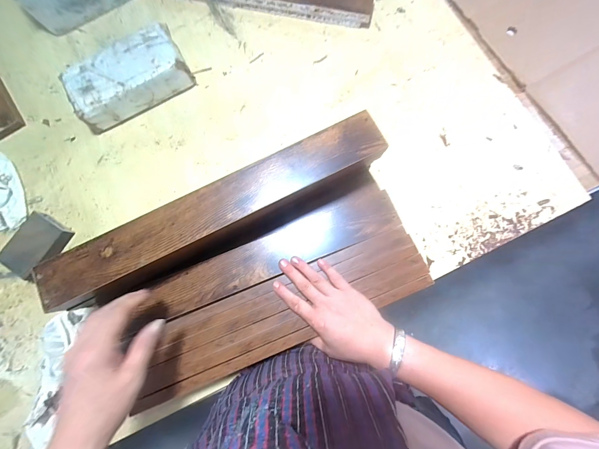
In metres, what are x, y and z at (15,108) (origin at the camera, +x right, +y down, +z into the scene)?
(-0.539, -0.219, 0.495)

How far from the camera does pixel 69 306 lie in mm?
335

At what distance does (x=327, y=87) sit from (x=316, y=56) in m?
0.076

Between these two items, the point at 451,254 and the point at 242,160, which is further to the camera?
the point at 242,160

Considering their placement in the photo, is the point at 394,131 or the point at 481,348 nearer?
the point at 394,131

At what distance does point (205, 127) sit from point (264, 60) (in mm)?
185

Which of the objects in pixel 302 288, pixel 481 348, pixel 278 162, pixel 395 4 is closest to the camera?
pixel 278 162

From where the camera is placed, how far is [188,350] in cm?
37.4

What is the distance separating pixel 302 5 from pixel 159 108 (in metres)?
0.343

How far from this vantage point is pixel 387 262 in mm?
389

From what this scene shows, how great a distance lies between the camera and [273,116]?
19.76 inches

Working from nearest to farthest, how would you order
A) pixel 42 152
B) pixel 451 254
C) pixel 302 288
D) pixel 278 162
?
pixel 278 162 → pixel 302 288 → pixel 451 254 → pixel 42 152

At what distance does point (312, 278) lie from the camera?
14.45 inches

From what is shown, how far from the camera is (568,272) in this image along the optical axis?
4.182 ft

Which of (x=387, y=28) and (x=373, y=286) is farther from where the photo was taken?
(x=387, y=28)

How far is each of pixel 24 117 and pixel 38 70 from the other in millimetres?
105

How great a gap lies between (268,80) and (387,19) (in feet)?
0.907

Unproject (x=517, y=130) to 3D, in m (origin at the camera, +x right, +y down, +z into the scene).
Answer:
(0.403, -0.174, 0.482)

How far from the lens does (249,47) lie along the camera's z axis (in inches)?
20.86

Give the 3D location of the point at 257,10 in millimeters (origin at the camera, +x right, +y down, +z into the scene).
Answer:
(-87, -445, 543)

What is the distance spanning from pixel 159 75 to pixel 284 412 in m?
0.538

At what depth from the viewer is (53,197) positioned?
47.5 centimetres

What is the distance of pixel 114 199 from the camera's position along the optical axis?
48.3cm
